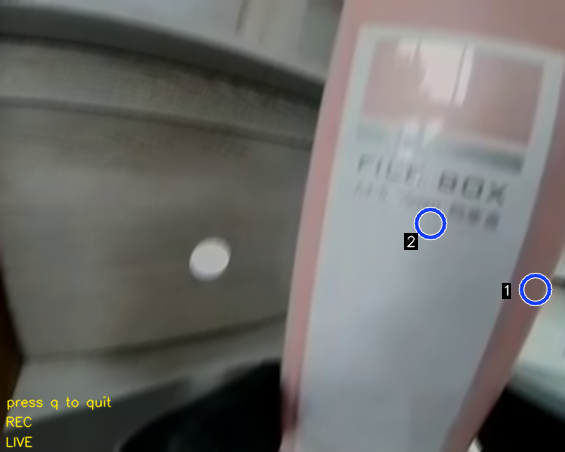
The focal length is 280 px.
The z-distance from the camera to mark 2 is 6.2 cm.
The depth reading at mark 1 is 5.2 cm.
